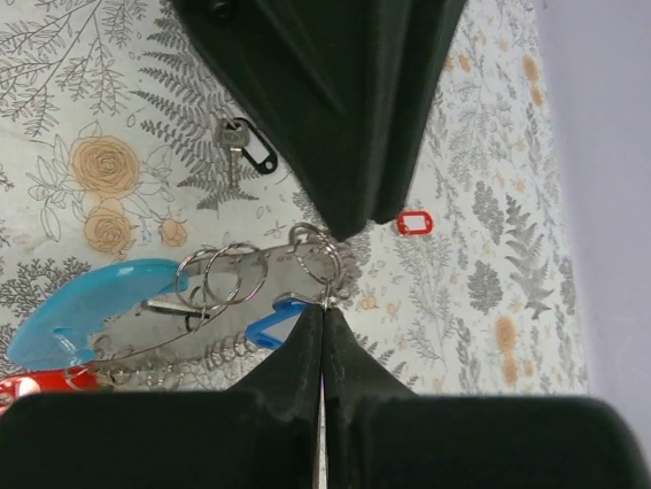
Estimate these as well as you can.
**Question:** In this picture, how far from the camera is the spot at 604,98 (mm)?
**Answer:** 622 mm

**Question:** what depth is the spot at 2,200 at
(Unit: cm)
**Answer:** 24.3 cm

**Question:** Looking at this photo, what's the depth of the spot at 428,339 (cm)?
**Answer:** 42.1 cm

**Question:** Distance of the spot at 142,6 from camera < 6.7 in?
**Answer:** no

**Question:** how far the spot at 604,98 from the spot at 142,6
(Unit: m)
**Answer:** 0.599 m

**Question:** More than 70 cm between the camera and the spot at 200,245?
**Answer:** no

